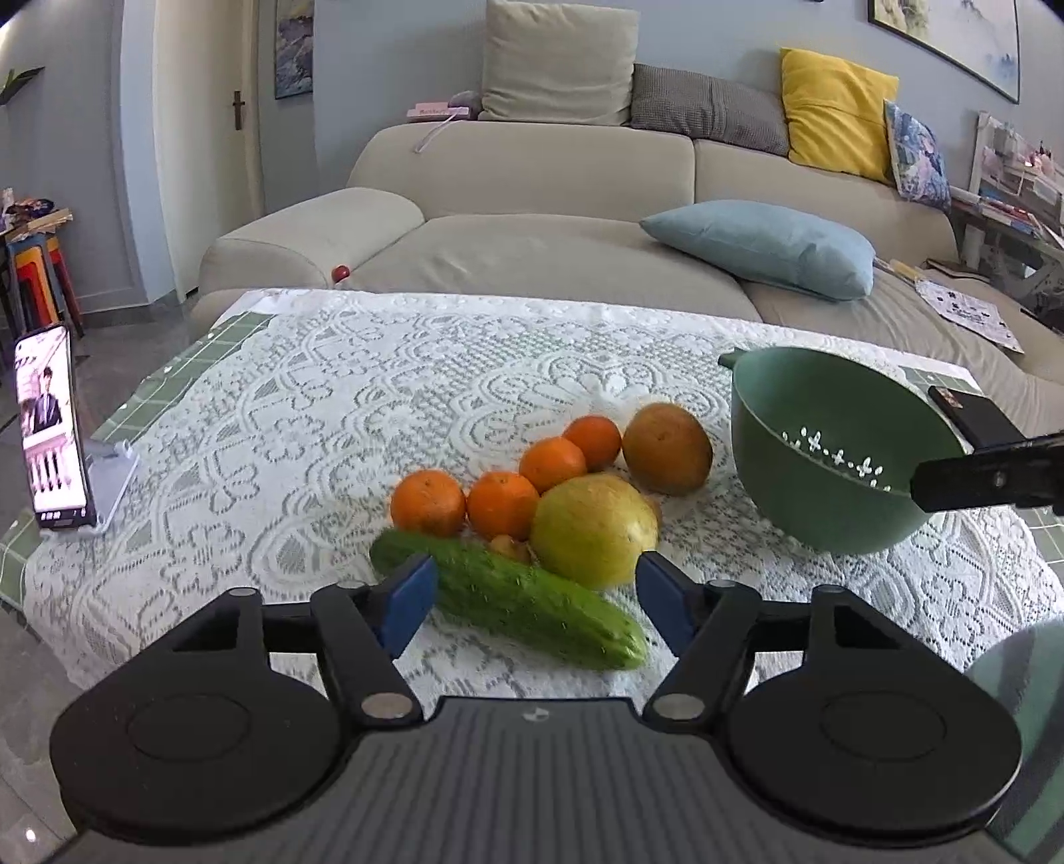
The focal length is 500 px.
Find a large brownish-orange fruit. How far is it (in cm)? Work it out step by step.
Pixel: (665, 449)
Opposite edges: (667, 403), (667, 495)
Size in pixels = 495 − 403 = 92 px
Physical size ≈ 6.4 cm
Distance from the camera = focal length × physical size ÷ size in pixels = 500 × 6.4 ÷ 92 = 34.8 cm
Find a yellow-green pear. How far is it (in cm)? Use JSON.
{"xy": [590, 532], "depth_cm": 24.9}
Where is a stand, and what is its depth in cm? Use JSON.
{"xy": [110, 478], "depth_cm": 31.8}
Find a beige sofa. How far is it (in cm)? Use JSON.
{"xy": [545, 199], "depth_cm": 122.7}
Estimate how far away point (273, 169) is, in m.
2.294
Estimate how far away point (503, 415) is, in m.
0.426
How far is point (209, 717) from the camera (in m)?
0.050
